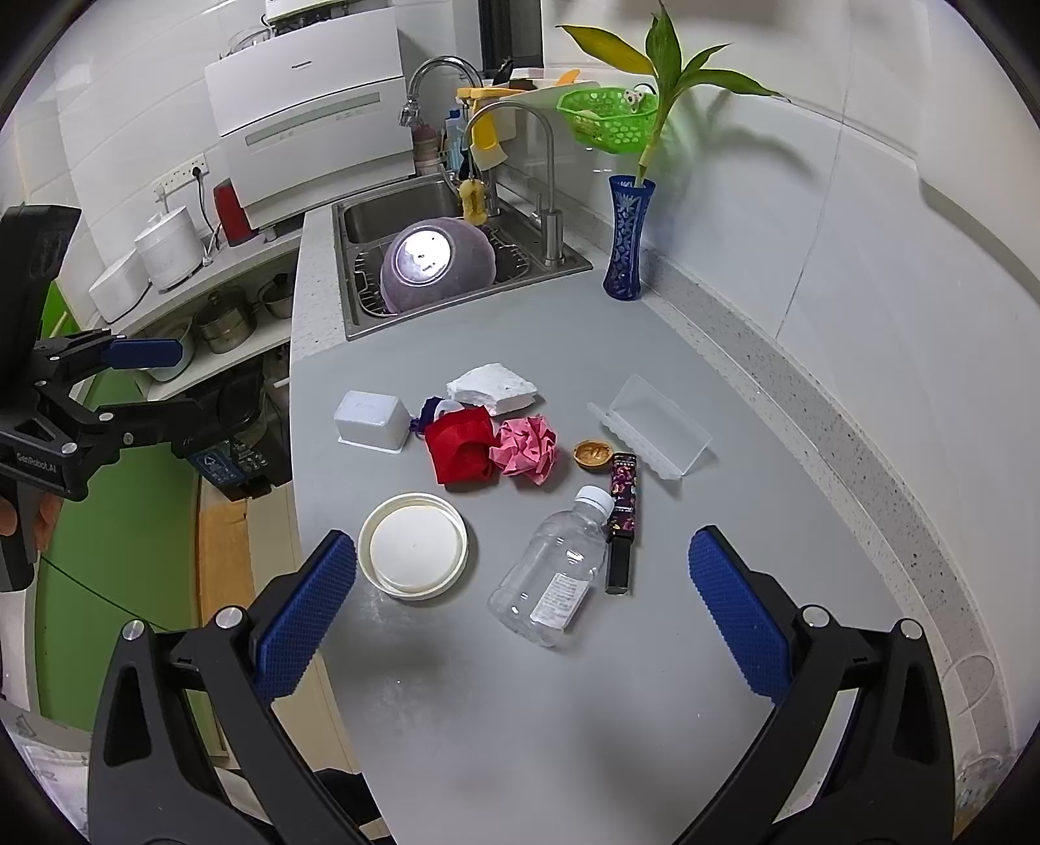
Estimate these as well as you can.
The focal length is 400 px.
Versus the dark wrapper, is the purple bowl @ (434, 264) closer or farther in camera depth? farther
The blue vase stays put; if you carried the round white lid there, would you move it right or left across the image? right
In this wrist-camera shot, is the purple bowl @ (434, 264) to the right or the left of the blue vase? left
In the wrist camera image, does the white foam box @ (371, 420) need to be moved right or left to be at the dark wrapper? right
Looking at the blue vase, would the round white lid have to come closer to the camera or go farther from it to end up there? farther
